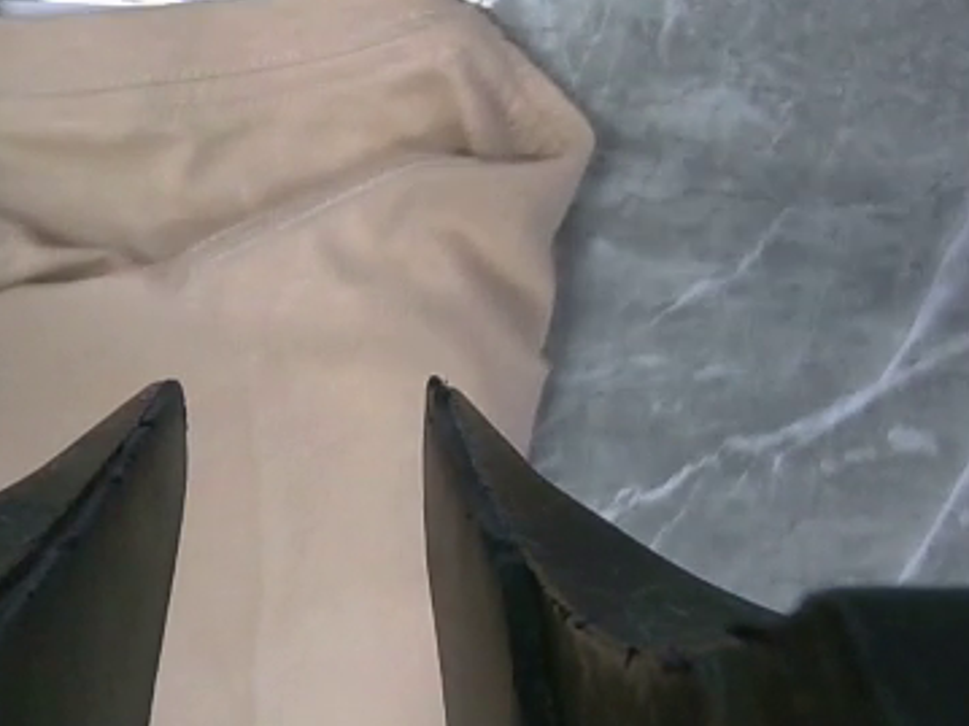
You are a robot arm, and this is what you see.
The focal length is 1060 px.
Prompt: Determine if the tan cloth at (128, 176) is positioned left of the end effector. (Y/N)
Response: Y

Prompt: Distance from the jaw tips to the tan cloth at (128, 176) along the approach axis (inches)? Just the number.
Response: 3.5

